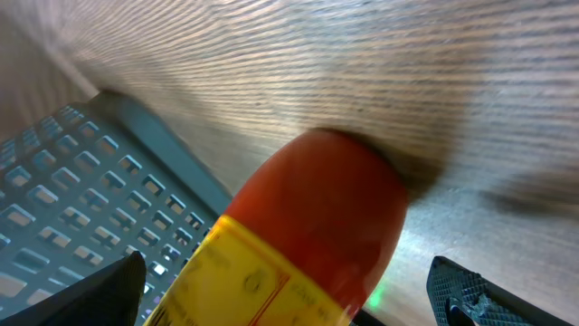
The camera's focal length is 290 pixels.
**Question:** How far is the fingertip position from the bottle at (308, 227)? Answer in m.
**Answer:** 0.020 m

